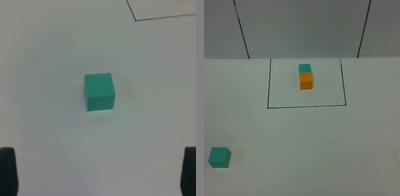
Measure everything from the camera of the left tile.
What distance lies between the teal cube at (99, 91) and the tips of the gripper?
Approx. 26.3 centimeters.
